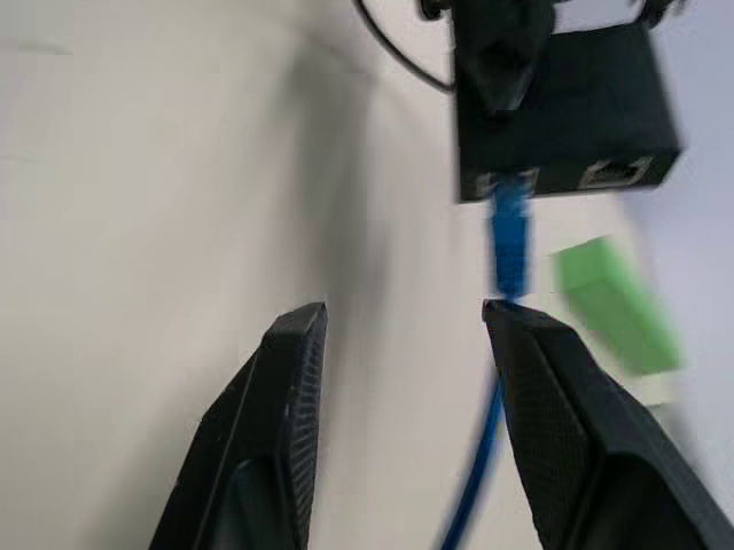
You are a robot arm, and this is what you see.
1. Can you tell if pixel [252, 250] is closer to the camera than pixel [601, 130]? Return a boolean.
false
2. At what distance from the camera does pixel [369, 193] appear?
25.9 centimetres
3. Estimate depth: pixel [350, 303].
21.7 centimetres
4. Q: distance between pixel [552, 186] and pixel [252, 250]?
11.2 centimetres
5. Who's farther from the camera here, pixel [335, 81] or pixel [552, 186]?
pixel [335, 81]
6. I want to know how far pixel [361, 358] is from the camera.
21.0 centimetres
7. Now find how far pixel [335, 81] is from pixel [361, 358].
16.5 centimetres
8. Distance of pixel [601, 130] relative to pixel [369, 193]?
14.9 centimetres
